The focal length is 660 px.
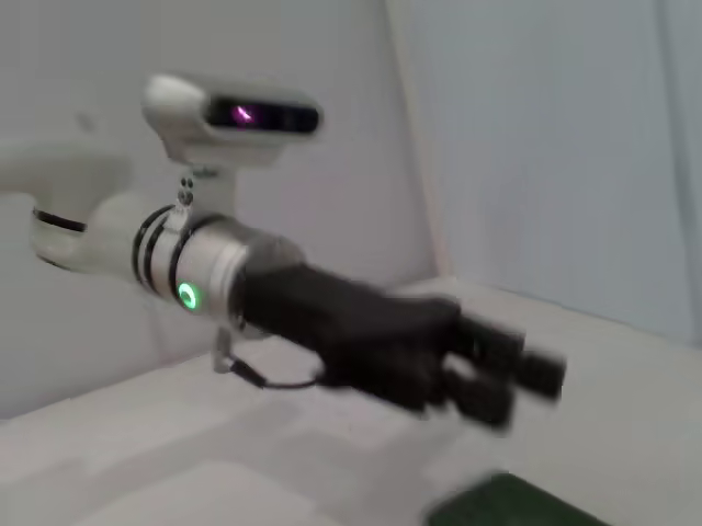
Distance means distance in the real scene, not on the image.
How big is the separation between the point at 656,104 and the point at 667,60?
0.113 ft

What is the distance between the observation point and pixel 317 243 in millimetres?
808

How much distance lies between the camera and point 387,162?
2.747 ft

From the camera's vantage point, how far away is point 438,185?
2.698ft

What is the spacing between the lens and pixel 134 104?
0.68 metres

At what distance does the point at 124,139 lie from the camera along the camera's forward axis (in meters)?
0.69

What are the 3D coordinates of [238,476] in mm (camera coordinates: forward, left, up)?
(475, 85, -151)

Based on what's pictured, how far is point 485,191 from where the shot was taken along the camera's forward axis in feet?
2.44

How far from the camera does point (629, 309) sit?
60.9 cm

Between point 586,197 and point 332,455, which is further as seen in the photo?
point 586,197

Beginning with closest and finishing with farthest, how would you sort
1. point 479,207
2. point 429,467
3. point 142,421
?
point 429,467 < point 142,421 < point 479,207

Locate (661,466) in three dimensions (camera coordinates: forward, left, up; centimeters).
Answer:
(40.3, -18.2, -12.1)

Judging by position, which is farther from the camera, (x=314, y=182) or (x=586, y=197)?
(x=314, y=182)

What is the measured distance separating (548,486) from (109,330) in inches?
19.42

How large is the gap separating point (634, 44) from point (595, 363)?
0.25m

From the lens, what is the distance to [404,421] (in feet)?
1.66

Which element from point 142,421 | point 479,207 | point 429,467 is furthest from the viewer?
point 479,207

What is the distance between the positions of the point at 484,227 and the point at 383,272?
0.502ft

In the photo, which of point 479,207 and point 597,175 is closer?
point 597,175

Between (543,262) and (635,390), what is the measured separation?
225 mm

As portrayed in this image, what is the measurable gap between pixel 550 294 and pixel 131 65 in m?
0.49

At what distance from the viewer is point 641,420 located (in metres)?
0.45

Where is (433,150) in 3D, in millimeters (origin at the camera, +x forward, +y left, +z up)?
(809, -92, 139)
